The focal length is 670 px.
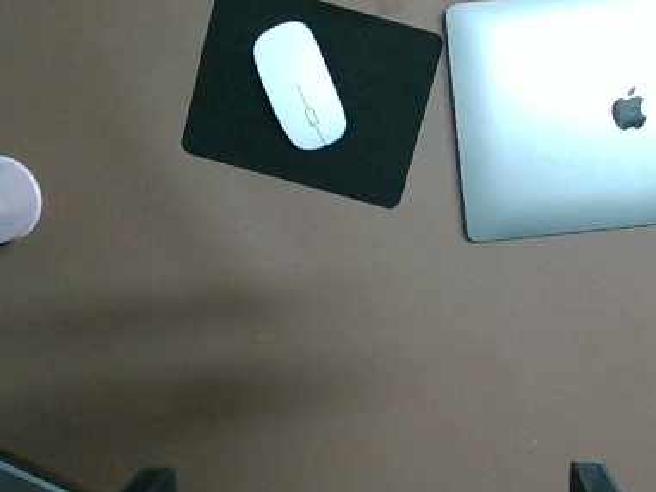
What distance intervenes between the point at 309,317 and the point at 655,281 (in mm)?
323

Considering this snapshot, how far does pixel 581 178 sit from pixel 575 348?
16.0 cm

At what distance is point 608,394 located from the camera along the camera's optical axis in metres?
0.604

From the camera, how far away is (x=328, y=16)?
58.9cm

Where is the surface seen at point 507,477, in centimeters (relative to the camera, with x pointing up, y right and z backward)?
(-22.4, 17.3, -63.3)

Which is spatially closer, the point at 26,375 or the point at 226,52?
the point at 226,52

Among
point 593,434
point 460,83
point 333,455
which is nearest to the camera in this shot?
point 460,83

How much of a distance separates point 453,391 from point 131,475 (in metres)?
0.329

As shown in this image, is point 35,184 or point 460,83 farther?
point 35,184

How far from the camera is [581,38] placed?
0.552 metres

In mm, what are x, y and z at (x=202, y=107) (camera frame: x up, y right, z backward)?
(126, -112, -620)

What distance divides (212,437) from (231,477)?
0.044m

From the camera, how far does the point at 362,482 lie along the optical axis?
0.656 metres

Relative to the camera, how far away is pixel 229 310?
25.53 inches

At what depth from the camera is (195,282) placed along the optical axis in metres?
0.649

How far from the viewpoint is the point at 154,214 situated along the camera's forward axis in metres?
0.644

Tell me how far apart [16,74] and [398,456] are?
0.502 metres

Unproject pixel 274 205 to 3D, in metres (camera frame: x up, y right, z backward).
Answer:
(0.037, -0.047, -0.625)

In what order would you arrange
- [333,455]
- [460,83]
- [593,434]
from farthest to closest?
[333,455], [593,434], [460,83]

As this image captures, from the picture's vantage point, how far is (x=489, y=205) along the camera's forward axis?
589 millimetres

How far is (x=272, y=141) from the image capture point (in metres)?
0.615

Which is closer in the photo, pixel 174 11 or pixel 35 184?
pixel 174 11

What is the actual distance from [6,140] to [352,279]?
0.344m
